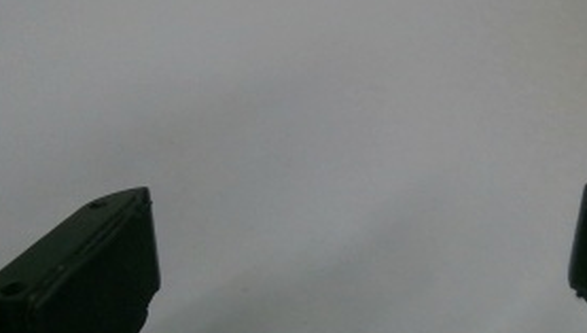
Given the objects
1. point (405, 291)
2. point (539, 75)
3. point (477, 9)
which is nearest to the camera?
point (405, 291)

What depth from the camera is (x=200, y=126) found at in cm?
16.7

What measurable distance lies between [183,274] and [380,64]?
11.9cm

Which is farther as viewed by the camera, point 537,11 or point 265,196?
point 537,11

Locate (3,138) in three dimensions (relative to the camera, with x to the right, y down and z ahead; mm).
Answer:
(-95, -9, 156)

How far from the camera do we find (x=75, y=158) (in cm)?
15.4

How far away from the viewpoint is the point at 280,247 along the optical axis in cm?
14.2

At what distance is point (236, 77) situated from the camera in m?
0.183

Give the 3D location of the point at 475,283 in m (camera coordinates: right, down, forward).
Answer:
(0.057, 0.037, 0.141)

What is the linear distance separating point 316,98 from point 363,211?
5.2 centimetres

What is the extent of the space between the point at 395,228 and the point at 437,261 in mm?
17

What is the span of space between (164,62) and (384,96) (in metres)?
0.088

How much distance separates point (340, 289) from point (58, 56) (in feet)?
0.450

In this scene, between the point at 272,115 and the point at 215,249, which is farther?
the point at 272,115

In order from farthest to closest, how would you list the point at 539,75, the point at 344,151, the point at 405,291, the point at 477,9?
the point at 477,9
the point at 539,75
the point at 344,151
the point at 405,291

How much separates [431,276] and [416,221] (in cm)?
2.0

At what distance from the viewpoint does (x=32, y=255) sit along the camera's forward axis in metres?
0.069

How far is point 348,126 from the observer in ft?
0.570

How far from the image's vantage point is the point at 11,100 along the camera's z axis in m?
0.165

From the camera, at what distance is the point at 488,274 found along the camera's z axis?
143mm

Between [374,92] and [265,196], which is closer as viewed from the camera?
[265,196]

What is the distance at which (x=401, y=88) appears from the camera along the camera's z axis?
0.189m

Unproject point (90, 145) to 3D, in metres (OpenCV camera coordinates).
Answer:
(-0.068, -0.007, 0.157)
